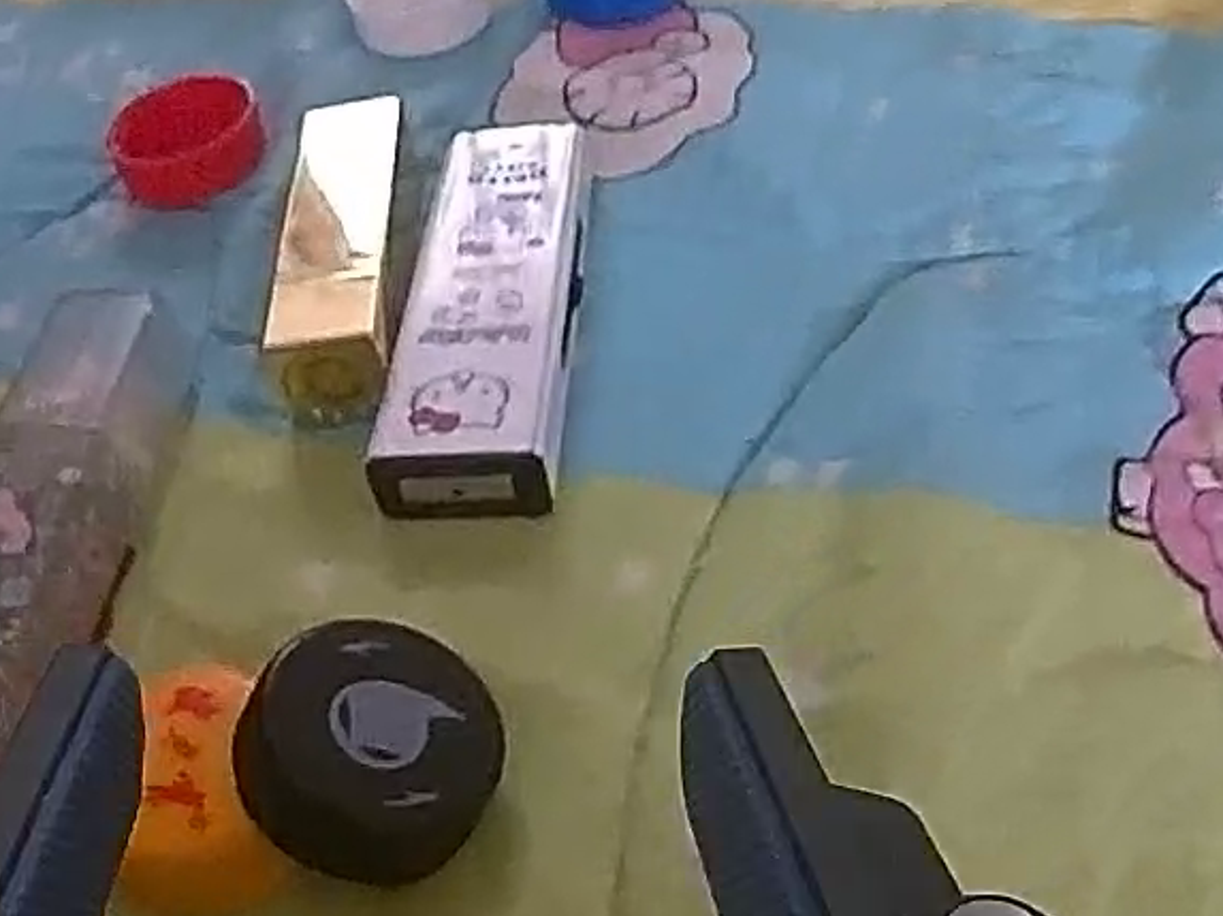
Prompt: If the red cap seen at (191,139) and the black cap seen at (368,756) were slid sideways until both sat on one line of sight from the camera, which would block the view of the other, the red cap seen at (191,139) or the black cap seen at (368,756)?
Response: the black cap

Prompt: With focus locked on the black cap seen at (368,756), does the red cap seen at (191,139) sit behind the focus or in front of the focus?
Response: behind the focus

Prompt: If a printed copy of the photo were rotated by 180 degrees once, where would the red cap seen at (191,139) be, right or left?
Response: right

